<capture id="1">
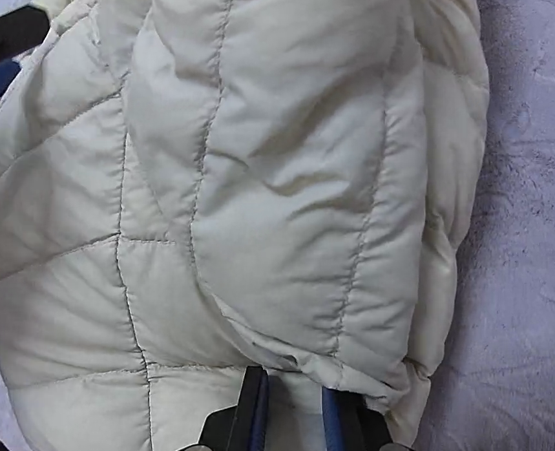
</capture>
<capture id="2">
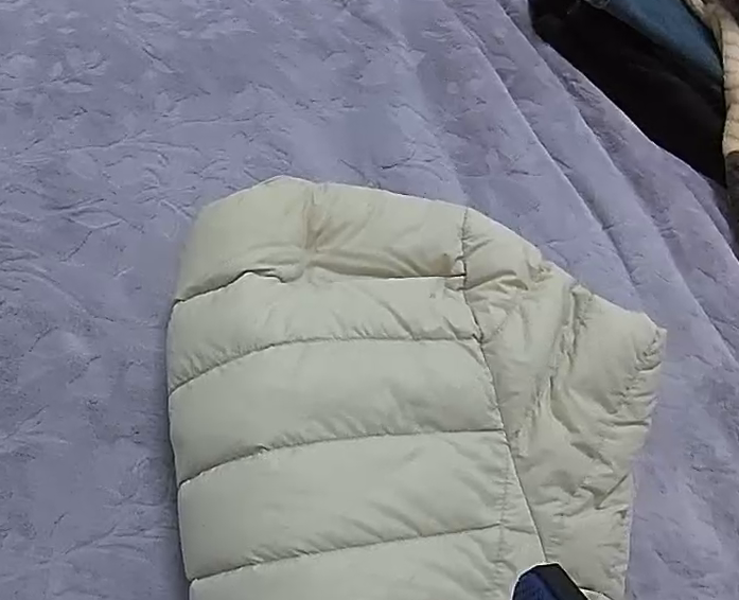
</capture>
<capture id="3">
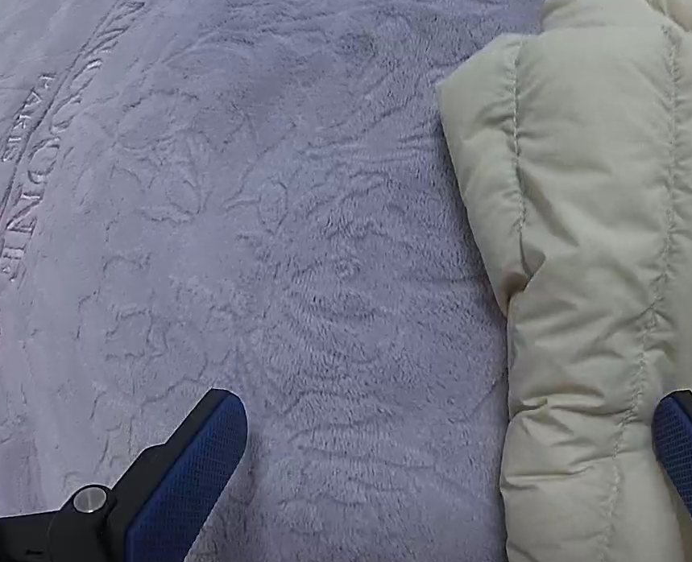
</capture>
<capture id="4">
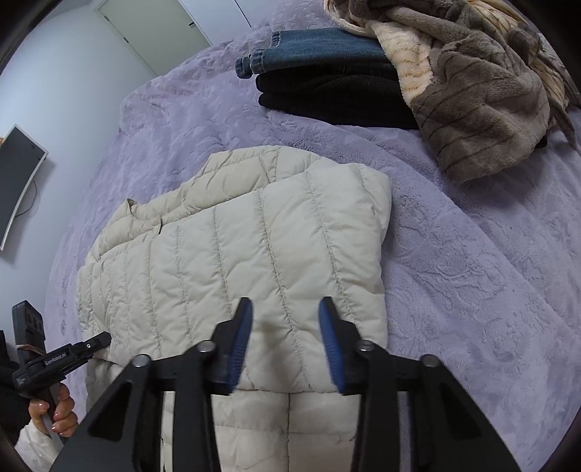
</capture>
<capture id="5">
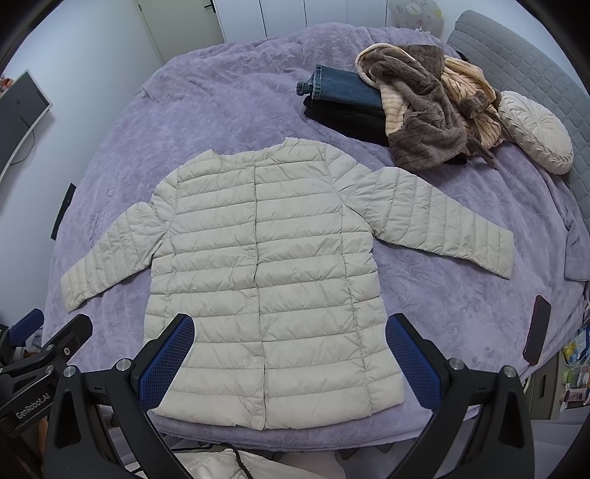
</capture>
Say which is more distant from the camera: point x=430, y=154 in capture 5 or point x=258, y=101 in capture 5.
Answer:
That's point x=258, y=101 in capture 5.
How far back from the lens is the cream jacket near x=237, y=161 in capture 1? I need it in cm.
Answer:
About 9.3 centimetres.
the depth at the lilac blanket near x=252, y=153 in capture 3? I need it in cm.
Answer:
Estimated at 16.9 centimetres.
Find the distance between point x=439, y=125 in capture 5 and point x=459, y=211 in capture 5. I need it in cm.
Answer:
Straight line: 17.3 centimetres.
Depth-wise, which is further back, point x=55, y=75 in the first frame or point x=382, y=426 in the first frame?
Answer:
Point x=55, y=75 in the first frame.
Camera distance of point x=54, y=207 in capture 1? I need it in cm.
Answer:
Close to 14.4 centimetres.
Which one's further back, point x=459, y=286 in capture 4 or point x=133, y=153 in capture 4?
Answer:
It's point x=133, y=153 in capture 4.
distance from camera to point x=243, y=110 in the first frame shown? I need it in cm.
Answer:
8.8 centimetres.
